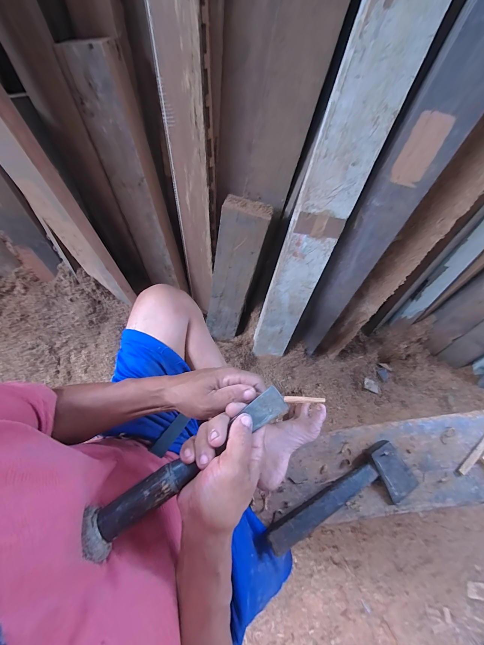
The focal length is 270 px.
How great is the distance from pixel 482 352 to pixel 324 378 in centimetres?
65.2

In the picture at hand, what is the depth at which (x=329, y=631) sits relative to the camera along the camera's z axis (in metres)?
0.934

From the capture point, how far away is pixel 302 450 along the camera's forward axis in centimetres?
61.7

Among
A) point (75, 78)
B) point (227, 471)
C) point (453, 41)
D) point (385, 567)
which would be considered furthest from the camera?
point (385, 567)

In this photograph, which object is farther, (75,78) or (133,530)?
(75,78)

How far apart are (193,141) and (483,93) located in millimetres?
560

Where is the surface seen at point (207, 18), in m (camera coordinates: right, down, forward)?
(-0.063, -0.551, 0.486)

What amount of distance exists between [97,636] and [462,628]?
1.418 metres

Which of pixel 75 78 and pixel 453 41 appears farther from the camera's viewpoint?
pixel 75 78

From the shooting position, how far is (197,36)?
1.619 ft

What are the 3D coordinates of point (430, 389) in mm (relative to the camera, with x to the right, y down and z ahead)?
(832, 295, 1185)

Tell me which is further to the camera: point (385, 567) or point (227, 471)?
point (385, 567)

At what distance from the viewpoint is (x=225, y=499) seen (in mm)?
249

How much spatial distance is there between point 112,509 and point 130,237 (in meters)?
0.786

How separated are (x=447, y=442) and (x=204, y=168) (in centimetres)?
87.4

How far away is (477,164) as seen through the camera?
0.586 meters

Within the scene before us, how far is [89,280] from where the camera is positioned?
88.4 cm

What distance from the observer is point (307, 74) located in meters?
0.530

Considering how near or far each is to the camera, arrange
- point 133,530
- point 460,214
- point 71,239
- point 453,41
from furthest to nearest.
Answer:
point 71,239, point 460,214, point 453,41, point 133,530

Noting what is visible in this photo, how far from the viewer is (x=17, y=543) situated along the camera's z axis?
7.12 inches

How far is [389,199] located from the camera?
0.629m

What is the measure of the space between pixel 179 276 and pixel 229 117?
1.772 feet

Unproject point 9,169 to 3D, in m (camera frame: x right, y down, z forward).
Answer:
(-0.518, -0.340, 0.596)
